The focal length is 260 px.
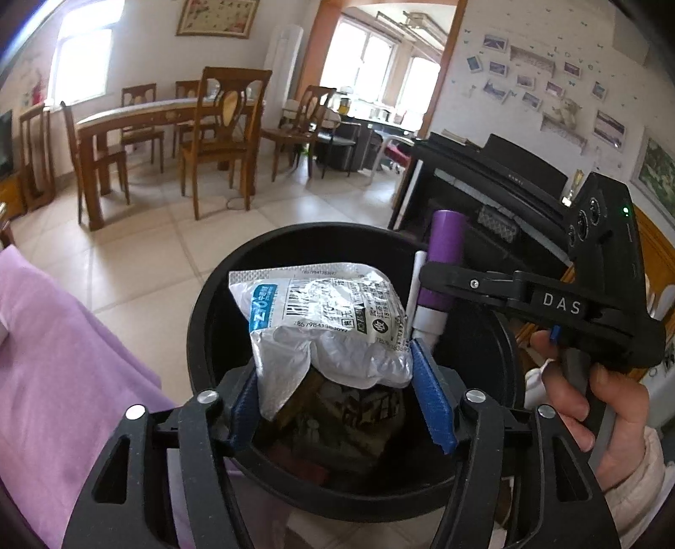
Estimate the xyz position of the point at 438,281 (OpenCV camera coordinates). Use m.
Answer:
(0.061, 0.000, 0.153)

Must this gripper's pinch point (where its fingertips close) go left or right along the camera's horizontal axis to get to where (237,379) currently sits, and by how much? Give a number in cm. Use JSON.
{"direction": "left", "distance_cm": 3.8}

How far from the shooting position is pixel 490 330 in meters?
0.22

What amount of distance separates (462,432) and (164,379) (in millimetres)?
942

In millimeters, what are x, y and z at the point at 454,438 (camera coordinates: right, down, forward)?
(35, 47, 63)

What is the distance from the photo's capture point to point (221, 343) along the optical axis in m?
0.17

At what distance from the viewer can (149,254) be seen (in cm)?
111.4

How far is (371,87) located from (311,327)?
4355 mm

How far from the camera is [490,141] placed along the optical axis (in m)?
1.22

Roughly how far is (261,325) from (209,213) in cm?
169.7

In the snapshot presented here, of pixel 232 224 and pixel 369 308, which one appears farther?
pixel 232 224

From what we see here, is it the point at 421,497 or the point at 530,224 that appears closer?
the point at 421,497

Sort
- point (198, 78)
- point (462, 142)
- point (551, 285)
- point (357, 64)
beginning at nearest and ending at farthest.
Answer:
1. point (551, 285)
2. point (462, 142)
3. point (198, 78)
4. point (357, 64)

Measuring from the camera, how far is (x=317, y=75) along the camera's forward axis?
2.49 m

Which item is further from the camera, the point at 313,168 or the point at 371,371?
the point at 313,168

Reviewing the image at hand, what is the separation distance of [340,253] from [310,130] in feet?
8.00

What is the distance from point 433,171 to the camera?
1.58 m

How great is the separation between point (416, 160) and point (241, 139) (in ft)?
3.76

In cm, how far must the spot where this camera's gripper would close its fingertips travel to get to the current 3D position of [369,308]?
3.0

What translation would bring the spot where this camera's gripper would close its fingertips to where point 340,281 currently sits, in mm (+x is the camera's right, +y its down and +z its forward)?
(1, -35, 1)

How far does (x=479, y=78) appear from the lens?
126.1 centimetres

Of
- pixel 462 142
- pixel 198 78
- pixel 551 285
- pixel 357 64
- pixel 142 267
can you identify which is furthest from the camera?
pixel 357 64

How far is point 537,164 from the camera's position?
1143 mm

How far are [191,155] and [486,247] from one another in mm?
1708

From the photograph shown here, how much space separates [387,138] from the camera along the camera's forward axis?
2.44 m

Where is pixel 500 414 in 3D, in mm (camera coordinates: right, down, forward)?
(50, 41, 62)

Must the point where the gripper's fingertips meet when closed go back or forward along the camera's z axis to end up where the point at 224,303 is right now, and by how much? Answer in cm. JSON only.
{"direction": "forward", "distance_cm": 4.7}
